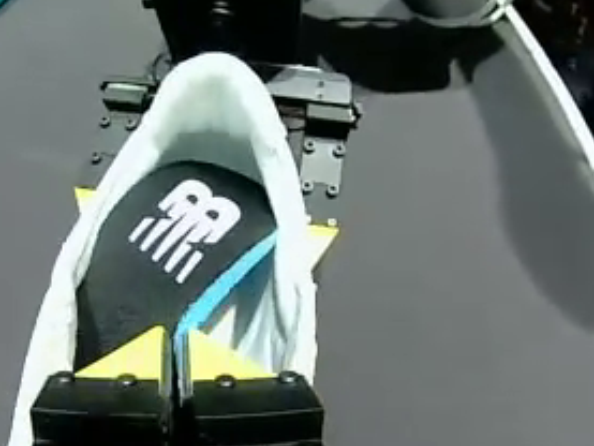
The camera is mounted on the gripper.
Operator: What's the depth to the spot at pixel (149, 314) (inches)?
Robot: around 5.2 in
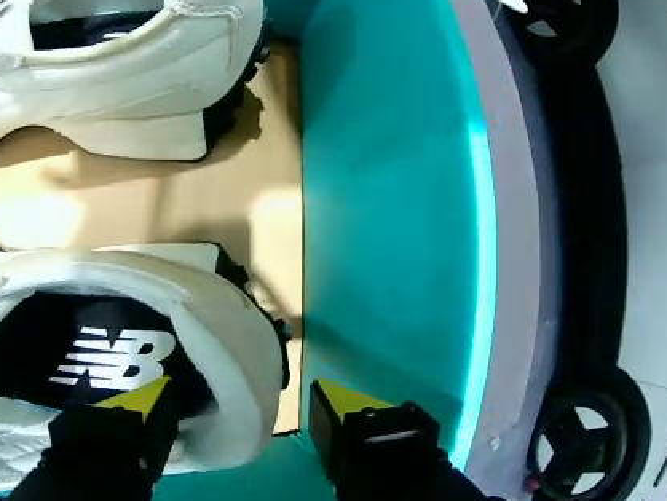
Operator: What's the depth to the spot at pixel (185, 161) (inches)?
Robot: around 6.8 in
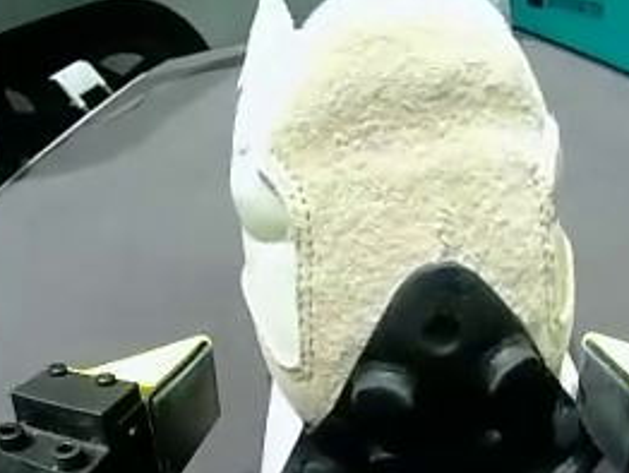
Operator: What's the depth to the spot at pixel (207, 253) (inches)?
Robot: around 10.5 in
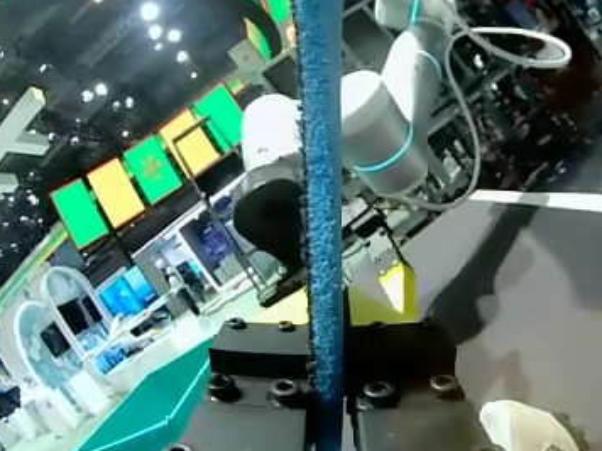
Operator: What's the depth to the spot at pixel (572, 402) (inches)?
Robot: around 8.1 in
